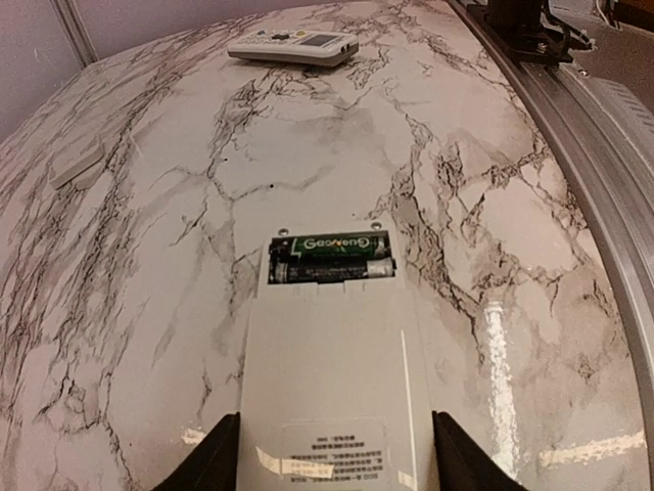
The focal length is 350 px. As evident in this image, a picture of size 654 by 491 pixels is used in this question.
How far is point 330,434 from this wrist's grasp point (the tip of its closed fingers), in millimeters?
4

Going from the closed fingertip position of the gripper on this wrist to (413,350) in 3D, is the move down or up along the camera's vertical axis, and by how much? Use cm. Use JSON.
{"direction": "up", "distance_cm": 2.1}

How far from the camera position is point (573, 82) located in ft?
0.73

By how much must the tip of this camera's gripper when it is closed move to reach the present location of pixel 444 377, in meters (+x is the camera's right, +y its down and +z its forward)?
(0.036, -0.011, 0.014)

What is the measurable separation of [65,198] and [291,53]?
21.6 centimetres

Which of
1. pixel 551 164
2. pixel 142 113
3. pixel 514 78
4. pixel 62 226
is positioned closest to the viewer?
pixel 551 164

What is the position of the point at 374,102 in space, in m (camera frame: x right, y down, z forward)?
(0.028, -0.101, 0.218)

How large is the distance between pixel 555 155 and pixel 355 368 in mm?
165

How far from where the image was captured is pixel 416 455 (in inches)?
3.25

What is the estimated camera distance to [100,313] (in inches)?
5.49

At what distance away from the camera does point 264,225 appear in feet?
0.52

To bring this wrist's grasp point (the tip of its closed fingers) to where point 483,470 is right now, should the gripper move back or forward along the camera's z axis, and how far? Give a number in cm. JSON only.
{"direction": "back", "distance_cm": 3.3}

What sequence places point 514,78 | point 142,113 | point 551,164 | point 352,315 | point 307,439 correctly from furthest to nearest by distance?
point 142,113 > point 514,78 > point 551,164 > point 352,315 > point 307,439

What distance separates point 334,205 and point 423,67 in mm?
173

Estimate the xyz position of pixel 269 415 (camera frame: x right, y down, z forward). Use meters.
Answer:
(-0.020, 0.050, 0.097)

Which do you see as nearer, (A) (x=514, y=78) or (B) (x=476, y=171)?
(B) (x=476, y=171)

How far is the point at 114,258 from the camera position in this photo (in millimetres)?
160

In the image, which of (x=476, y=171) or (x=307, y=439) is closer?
(x=307, y=439)

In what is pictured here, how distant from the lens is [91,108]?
0.32m

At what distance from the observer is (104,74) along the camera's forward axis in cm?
42.5

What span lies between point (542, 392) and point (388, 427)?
5.6 cm

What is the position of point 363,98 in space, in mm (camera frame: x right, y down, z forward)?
(21, -107, 223)

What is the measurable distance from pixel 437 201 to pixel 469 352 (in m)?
0.07

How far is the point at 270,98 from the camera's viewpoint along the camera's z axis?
0.24 metres

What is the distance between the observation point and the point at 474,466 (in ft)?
0.20

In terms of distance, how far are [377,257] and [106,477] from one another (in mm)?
140
